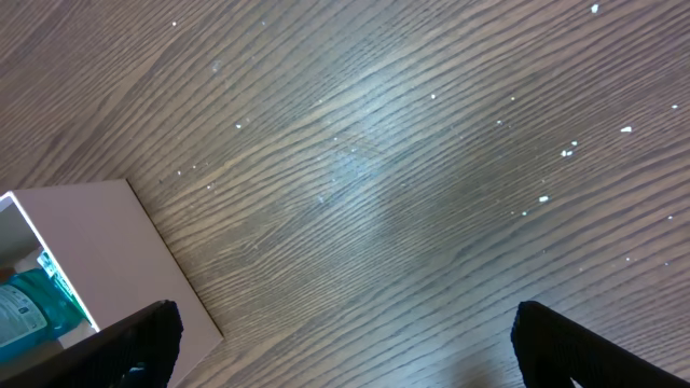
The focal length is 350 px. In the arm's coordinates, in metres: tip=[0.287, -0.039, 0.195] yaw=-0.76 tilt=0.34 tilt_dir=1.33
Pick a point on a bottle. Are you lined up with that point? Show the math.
Bottle: pixel (39, 314)
Spot straight below the gripper: (386, 202)
Offset right in the image ≈ -0.323 m
Offset up in the image ≈ -0.110 m
Image right, in the arm's axes = (cos(yaw), sin(yaw)) = (cos(-0.76), sin(-0.76)) = (0.725, -0.689)
Image up, in the arm's axes = (-sin(yaw), cos(yaw)) = (0.689, 0.725)
Move = offset right * image right + offset up * image up = -0.323 * (0.725, -0.689) + (-0.110) * (0.689, 0.725) = (-0.310, 0.143) m
Target = tip + move = (0.287, -0.039) + (-0.310, 0.143) = (-0.023, 0.104) m
Length of the move = sqrt((-0.310)^2 + 0.143^2) = 0.341 m
Lined up (within 0.02 m)? 0.341 >= 0.02, so no
